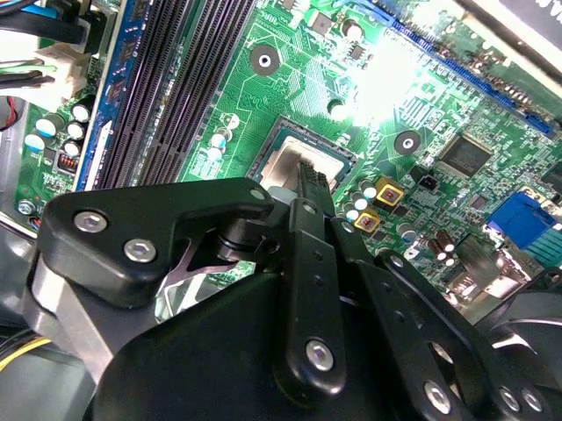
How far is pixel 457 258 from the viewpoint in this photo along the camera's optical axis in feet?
0.658

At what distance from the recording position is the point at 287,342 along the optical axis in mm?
63

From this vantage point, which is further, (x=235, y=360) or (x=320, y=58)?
(x=320, y=58)

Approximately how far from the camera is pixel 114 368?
53mm

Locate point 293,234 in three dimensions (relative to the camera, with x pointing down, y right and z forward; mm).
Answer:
(7, 4, 97)

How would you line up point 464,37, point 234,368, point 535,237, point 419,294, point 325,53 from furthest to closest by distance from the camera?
1. point 535,237
2. point 325,53
3. point 419,294
4. point 464,37
5. point 234,368

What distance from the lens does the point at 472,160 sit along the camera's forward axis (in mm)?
164

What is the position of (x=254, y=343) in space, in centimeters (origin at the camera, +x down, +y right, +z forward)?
(2.6, -0.5, 6.7)

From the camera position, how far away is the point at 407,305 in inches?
3.59

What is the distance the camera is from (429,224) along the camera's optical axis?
7.42 inches

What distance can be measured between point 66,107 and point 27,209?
0.062 metres

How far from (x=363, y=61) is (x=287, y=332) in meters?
0.118

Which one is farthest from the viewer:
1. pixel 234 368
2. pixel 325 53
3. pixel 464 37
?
pixel 325 53

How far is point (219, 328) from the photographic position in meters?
0.066

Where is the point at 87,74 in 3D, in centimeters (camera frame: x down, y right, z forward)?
(-5.3, -7.7, 13.7)

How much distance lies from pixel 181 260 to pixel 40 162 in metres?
0.112

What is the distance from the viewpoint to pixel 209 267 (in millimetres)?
108

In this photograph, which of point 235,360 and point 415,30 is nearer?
point 235,360

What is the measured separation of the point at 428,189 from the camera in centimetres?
16.3

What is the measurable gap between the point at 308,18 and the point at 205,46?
0.041 meters

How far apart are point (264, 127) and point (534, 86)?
10.0 cm

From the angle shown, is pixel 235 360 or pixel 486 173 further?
pixel 486 173

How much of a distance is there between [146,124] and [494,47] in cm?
12.8
